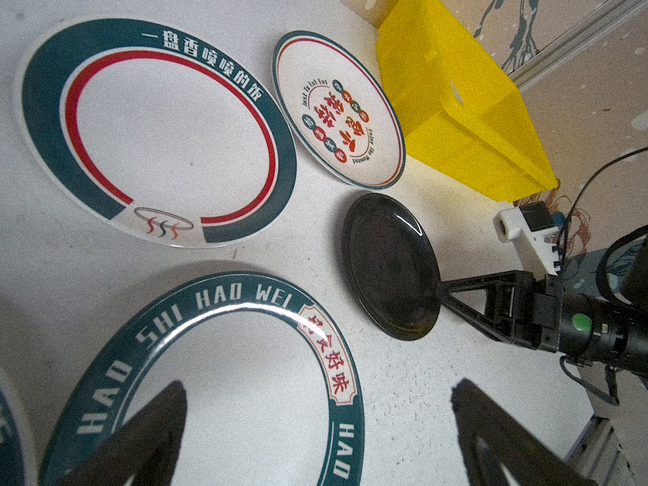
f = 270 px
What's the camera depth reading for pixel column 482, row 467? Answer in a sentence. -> The camera depth at pixel column 482, row 467 is 83 mm.
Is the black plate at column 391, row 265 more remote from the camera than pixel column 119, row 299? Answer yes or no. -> yes
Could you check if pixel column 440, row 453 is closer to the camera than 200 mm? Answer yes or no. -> no
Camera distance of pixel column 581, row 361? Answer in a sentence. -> Looking through the camera, pixel column 581, row 361 is about 270 mm away.
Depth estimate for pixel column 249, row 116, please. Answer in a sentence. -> Measured from the camera, pixel column 249, row 116 is 249 mm away.
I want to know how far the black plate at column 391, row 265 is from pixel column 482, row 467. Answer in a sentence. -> The estimated distance from pixel column 482, row 467 to the black plate at column 391, row 265 is 231 mm.
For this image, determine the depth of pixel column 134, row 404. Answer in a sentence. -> In this image, the depth of pixel column 134, row 404 is roughly 143 mm.
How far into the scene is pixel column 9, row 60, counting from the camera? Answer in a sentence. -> The distance between the lens and pixel column 9, row 60 is 160 mm.
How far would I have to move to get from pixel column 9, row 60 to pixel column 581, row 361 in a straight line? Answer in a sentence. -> distance from pixel column 9, row 60 to pixel column 581, row 361 is roughly 499 mm
